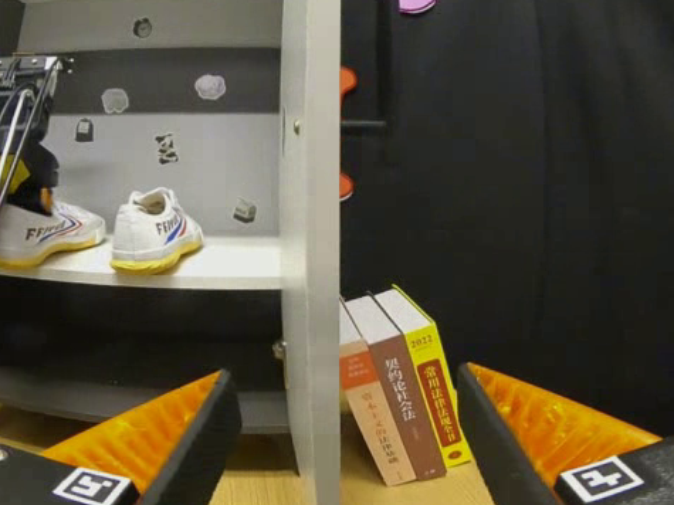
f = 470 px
The distance from the camera to the spot at (541, 74) is 90.2 cm.
The spot at (234, 359) sits 62.7 cm from the camera.
Given the spot at (571, 33) and the spot at (388, 471), the farther one from the lens is the spot at (571, 33).
Measured from the camera, the closer of the spot at (382, 474) and the spot at (112, 124) is the spot at (382, 474).
